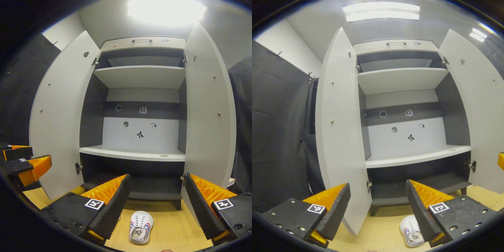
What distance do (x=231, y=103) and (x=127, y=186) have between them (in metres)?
0.225

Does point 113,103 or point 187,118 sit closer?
point 187,118

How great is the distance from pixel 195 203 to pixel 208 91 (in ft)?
0.857

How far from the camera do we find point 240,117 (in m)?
0.576

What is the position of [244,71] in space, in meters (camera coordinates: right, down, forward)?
(0.937, -0.580, 0.417)

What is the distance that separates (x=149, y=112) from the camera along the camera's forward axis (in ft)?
2.234

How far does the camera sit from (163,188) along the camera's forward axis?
40.4 cm

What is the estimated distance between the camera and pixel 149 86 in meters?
0.668

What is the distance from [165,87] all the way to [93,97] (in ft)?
1.467

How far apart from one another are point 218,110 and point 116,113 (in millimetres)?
623

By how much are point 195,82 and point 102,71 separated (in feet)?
1.459

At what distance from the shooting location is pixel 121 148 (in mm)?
701

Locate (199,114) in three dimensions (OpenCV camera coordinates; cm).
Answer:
(19.7, -3.8, 25.5)

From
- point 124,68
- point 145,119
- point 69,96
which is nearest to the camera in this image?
point 69,96

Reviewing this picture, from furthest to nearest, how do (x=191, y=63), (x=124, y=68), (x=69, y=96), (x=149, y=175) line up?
(x=149, y=175) → (x=124, y=68) → (x=69, y=96) → (x=191, y=63)

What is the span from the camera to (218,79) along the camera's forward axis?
0.495ft

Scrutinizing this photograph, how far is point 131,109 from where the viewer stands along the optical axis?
710 mm

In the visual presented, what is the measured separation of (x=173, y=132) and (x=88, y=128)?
493 mm

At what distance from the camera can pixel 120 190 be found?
0.353ft

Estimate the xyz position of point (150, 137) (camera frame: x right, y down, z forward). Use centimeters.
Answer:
(14.7, 8.4, 66.5)

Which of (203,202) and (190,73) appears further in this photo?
(190,73)

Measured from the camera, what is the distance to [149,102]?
687mm
